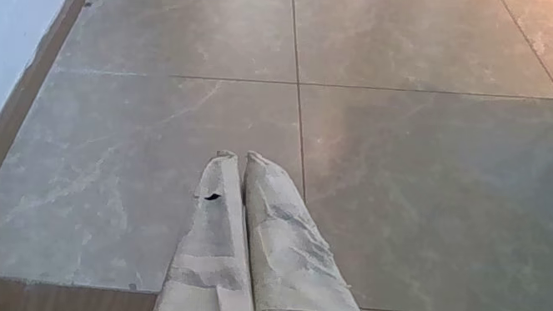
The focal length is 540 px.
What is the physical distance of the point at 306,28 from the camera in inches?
61.62

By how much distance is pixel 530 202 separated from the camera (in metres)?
1.129

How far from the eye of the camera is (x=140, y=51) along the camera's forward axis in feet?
4.602

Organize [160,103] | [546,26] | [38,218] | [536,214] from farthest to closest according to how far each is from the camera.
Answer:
[546,26]
[160,103]
[536,214]
[38,218]

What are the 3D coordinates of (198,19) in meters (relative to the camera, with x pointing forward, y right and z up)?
(1.557, -0.229, 0.384)

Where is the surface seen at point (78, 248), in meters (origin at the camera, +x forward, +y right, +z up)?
(0.905, -0.349, -0.163)

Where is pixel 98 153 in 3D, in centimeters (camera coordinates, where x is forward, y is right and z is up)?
(109.3, -37.2, 0.4)

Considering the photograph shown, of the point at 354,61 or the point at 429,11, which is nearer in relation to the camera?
the point at 354,61

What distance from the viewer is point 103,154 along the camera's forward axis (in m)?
1.091

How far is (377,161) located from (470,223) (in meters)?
0.216

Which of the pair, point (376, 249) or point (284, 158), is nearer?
point (376, 249)

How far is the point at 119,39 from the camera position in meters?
1.436

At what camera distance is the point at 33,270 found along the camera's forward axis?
0.856 meters

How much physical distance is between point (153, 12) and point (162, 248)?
87.0cm

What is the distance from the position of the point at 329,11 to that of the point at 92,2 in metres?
0.695

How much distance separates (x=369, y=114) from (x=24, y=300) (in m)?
0.841

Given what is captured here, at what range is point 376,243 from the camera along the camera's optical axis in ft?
3.280

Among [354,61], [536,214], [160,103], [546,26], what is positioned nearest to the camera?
[536,214]

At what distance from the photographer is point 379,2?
1721mm

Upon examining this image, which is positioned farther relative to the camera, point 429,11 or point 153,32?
point 429,11

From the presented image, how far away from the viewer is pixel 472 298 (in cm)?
93.4

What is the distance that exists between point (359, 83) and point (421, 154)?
270 millimetres

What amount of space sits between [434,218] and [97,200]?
635 millimetres
